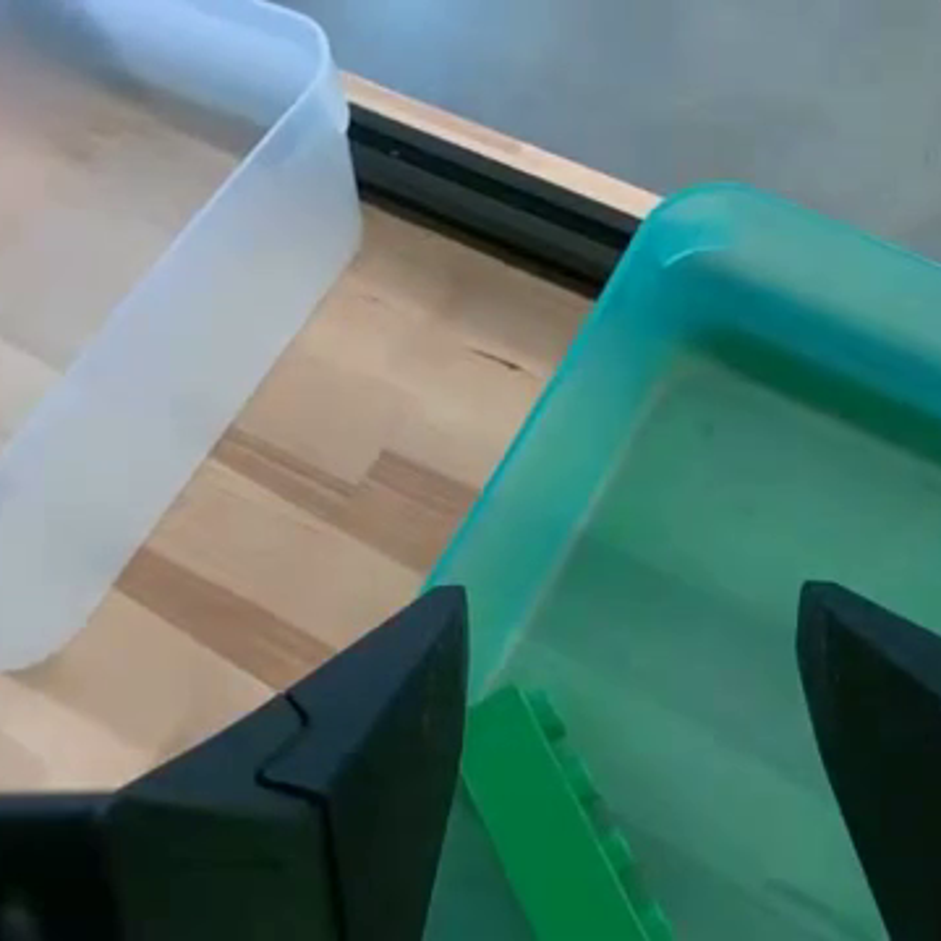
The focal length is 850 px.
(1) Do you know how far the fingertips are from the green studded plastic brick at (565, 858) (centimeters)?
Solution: Around 8.5 cm, I'd say.
